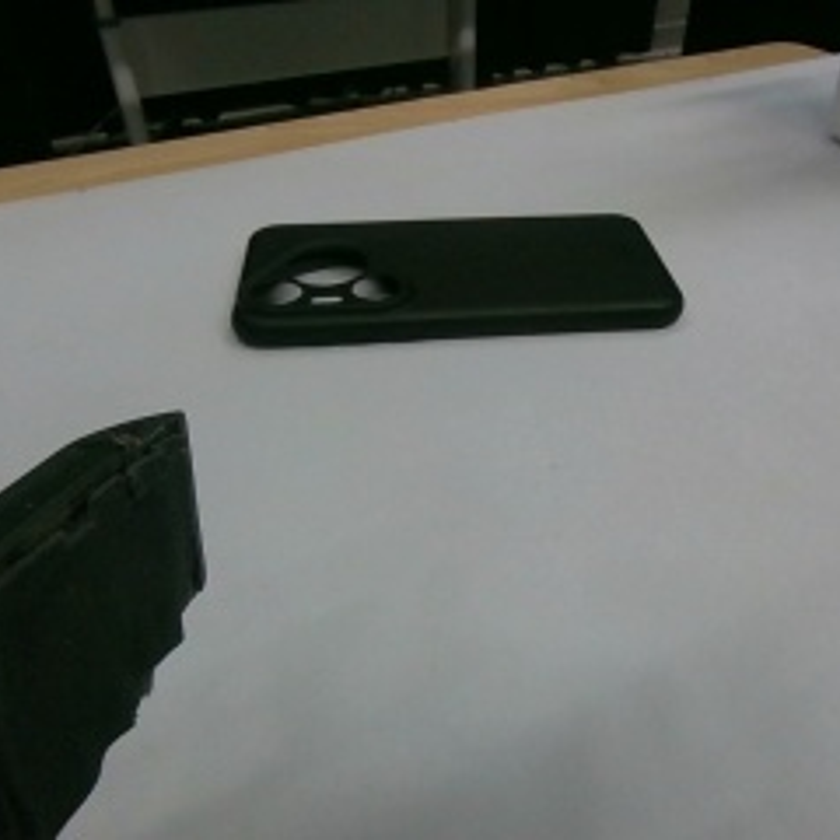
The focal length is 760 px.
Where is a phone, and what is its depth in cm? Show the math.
Pixel: (453, 274)
Endpoints: (238, 288), (668, 269)
Span in pixels = sqrt((668 - 238)^2 + (288 - 269)^2) = 430 px
Actual span: about 16.3 cm
Distance from the camera = focal length * actual span / span in pixels = 760 * 16.3 / 430 = 28.8 cm
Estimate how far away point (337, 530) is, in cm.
20.6
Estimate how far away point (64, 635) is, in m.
0.07
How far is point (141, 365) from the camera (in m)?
0.26
